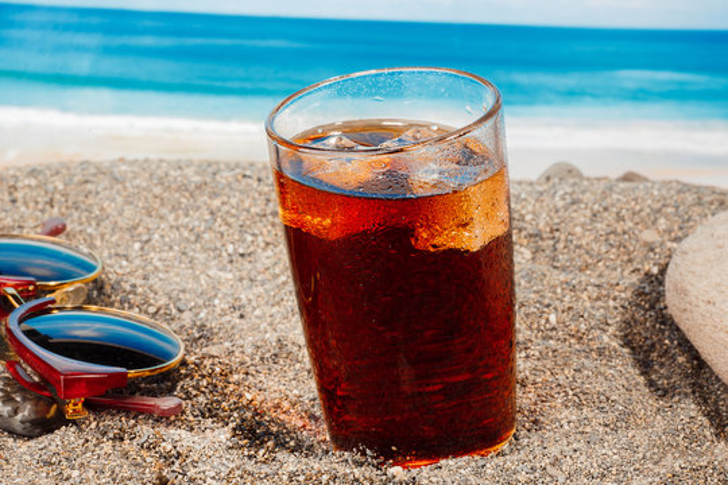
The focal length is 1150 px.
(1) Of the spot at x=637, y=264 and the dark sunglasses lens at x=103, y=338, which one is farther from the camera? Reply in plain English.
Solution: It's the spot at x=637, y=264.
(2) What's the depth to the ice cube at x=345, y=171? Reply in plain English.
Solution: 35.3 cm.
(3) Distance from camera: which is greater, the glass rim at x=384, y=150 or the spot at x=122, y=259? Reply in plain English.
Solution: It's the spot at x=122, y=259.
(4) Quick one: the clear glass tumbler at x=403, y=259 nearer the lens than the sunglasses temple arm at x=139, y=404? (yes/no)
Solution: yes
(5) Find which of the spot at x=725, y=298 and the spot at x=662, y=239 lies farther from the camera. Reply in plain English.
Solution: The spot at x=662, y=239 sits farther back.
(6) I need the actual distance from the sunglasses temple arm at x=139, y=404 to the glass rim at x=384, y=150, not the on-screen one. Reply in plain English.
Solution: I'd say 14.6 cm.
